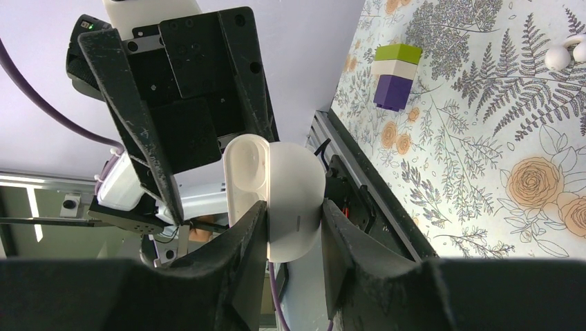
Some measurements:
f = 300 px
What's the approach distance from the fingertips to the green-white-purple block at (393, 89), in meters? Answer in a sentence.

The forward offset of the green-white-purple block at (393, 89) from the gripper's fingertips along the tool axis is 0.245 meters.

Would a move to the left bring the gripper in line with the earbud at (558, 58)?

No.

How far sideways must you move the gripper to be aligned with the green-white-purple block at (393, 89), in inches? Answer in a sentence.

The lateral move that lines the hand up with the green-white-purple block at (393, 89) is 5.0 inches right.

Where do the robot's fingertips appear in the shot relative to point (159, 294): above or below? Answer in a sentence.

In the shot, the robot's fingertips are above point (159, 294).

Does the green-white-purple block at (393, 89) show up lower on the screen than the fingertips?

No.

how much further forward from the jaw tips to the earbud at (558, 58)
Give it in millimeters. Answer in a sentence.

For the fingertips to be even with the earbud at (558, 58), the arm must advance 111 millimeters.

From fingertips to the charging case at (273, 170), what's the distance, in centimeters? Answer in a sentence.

Measured at the fingertips, my distance to the charging case at (273, 170) is 3.3 centimeters.

